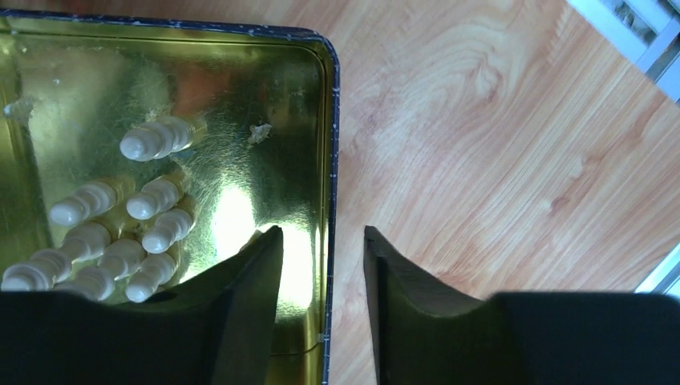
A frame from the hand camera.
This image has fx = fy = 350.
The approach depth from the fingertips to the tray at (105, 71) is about 60 millimeters.
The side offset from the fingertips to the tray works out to 100 millimeters to the left.
